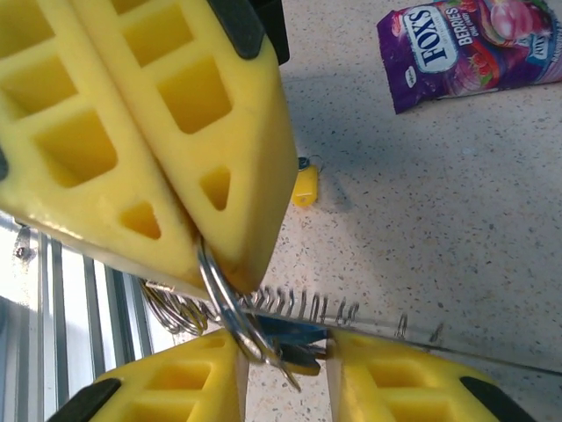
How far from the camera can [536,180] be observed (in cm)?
26.9

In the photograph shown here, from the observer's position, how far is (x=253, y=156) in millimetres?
53

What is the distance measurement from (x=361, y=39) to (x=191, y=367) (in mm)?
403

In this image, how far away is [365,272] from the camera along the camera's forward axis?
10.15 inches

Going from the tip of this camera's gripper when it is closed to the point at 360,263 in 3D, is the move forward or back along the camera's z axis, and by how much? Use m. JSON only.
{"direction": "forward", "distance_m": 0.169}

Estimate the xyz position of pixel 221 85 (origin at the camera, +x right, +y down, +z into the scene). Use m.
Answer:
(-0.010, -0.022, 0.057)

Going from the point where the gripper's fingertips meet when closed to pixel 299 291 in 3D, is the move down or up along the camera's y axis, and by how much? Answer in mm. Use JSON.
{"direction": "down", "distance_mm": 23}

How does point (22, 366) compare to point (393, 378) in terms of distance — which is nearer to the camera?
point (393, 378)

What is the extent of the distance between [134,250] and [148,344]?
0.248 metres

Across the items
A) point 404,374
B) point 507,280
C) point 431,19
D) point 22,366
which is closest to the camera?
point 404,374

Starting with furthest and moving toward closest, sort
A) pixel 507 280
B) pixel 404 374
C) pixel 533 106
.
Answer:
1. pixel 533 106
2. pixel 507 280
3. pixel 404 374

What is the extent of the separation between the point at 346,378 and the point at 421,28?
0.365 metres

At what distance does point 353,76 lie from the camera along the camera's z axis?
0.358 meters

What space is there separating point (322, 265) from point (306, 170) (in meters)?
0.087

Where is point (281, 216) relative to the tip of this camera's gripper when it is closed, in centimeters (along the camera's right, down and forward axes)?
(-0.2, -3.4, -2.4)

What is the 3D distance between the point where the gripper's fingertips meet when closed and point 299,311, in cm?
16.4

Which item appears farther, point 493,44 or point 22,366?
point 493,44

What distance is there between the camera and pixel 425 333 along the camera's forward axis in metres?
0.231

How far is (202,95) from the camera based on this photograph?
0.057 metres

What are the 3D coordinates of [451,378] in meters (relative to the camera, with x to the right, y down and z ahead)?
(0.031, 0.030, 0.063)

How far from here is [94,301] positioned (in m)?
0.286

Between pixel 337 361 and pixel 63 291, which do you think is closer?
pixel 337 361

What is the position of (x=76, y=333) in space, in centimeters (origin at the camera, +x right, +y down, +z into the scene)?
(-16.5, 9.6, 27.4)

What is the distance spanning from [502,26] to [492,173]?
0.146m

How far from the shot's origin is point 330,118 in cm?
33.6

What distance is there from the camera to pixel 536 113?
0.298m

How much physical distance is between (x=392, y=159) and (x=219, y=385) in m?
0.274
